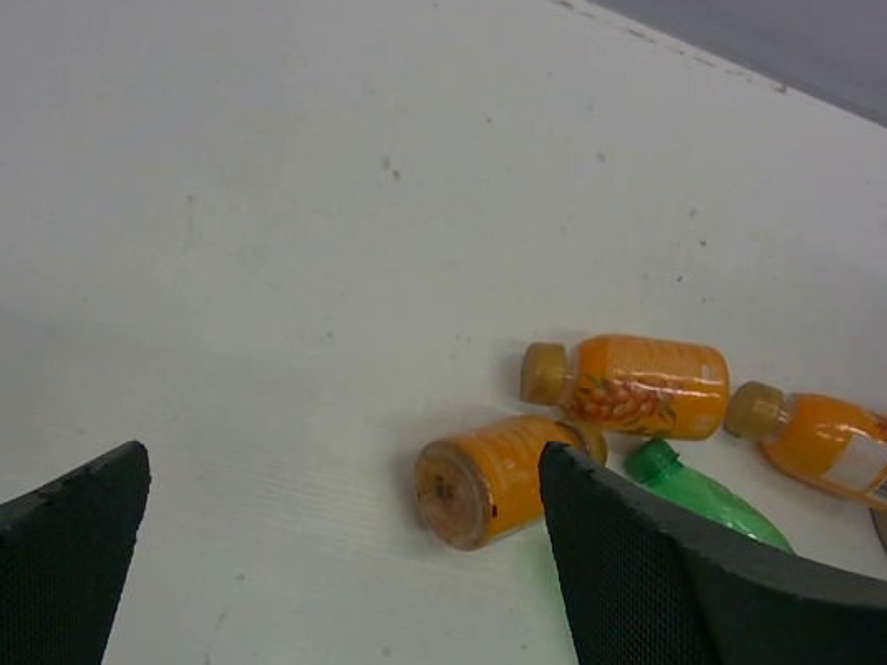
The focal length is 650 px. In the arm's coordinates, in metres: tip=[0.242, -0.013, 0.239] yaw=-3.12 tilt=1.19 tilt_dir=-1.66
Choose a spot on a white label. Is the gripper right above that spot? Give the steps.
White label: at (864, 458)
Going straight down, the gripper lands at: (242, 557)
Error right in the image ≈ 0.396 m
Error up in the image ≈ 0.065 m
Image right, in the arm's axes = (cos(yaw), sin(yaw)) = (cos(-3.12), sin(-3.12)) = (-1.000, -0.022)
Image up, in the arm's axes = (-sin(yaw), cos(yaw)) = (0.022, -1.000)
Move = error right · image right + error up · image up = 0.396 · (-1.000, -0.022) + 0.065 · (0.022, -1.000) = (-0.395, -0.074) m
Goal = tip + move = (0.242, -0.013) + (-0.395, -0.074) = (-0.153, -0.087) m
Length of the move = √((-0.395)² + (-0.074)²) = 0.402 m
Lined up (within 0.02 m)? 0.402 ≥ 0.02, so no
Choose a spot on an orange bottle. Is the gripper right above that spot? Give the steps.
Orange bottle: at (828, 441)
Going straight down, the gripper lands at: (242, 557)
Error right in the image ≈ 0.376 m
Error up in the image ≈ 0.077 m
Image right, in the arm's axes = (cos(yaw), sin(yaw)) = (cos(-3.12), sin(-3.12)) = (-1.000, -0.022)
Image up, in the arm's axes = (-sin(yaw), cos(yaw)) = (0.022, -1.000)
Move = error right · image right + error up · image up = 0.376 · (-1.000, -0.022) + 0.077 · (0.022, -1.000) = (-0.374, -0.085) m
Goal = tip + move = (0.242, -0.013) + (-0.374, -0.085) = (-0.132, -0.098) m
Length of the move = √((-0.374)² + (-0.085)²) = 0.384 m
Lined up (within 0.02 m)? 0.384 ≥ 0.02, so no
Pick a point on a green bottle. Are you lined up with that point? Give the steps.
Green bottle: at (654, 466)
Going straight down, the gripper lands at: (242, 557)
Error right in the image ≈ 0.258 m
Error up in the image ≈ 0.060 m
Image right, in the arm's axes = (cos(yaw), sin(yaw)) = (cos(-3.12), sin(-3.12)) = (-1.000, -0.022)
Image up, in the arm's axes = (-sin(yaw), cos(yaw)) = (0.022, -1.000)
Move = error right · image right + error up · image up = 0.258 · (-1.000, -0.022) + 0.060 · (0.022, -1.000) = (-0.257, -0.066) m
Goal = tip + move = (0.242, -0.013) + (-0.257, -0.066) = (-0.015, -0.079) m
Length of the move = √((-0.257)² + (-0.066)²) = 0.265 m
Lined up (within 0.02 m)? 0.265 ≥ 0.02, so no
